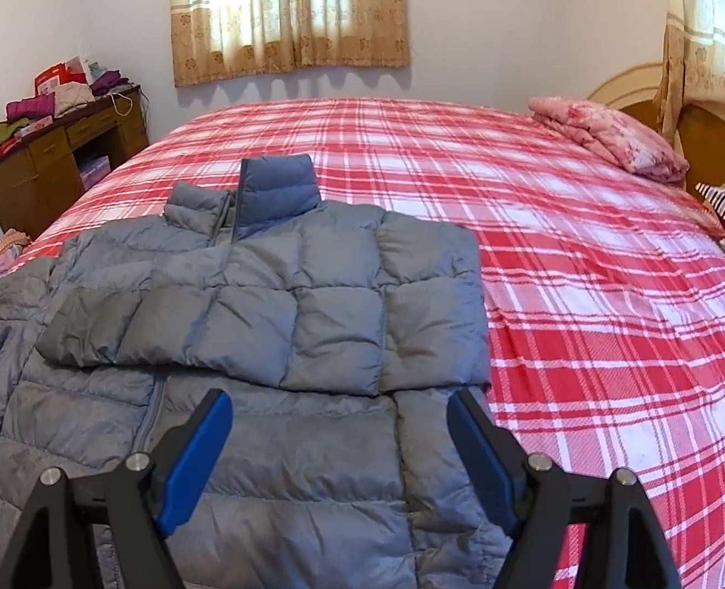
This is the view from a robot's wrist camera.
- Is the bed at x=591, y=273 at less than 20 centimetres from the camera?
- no
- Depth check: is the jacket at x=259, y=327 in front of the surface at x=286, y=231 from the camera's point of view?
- yes
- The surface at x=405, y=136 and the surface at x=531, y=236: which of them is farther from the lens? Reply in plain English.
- That would be the surface at x=405, y=136.
